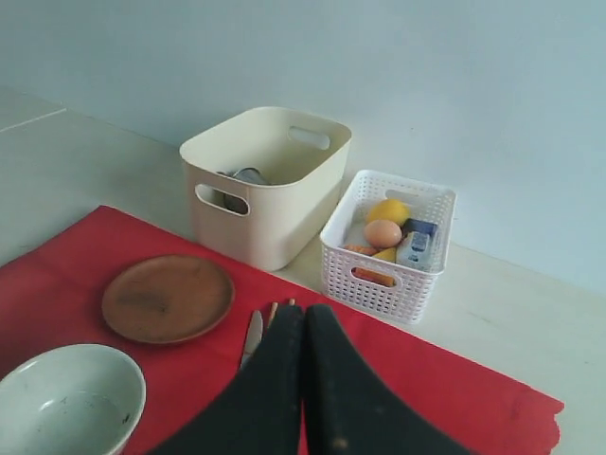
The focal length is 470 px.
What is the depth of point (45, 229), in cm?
67.7
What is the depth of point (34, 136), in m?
0.920
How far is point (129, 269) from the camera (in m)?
0.593
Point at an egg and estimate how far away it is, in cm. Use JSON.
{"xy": [382, 232], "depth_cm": 64.6}
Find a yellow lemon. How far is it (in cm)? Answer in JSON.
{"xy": [394, 210], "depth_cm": 68.2}
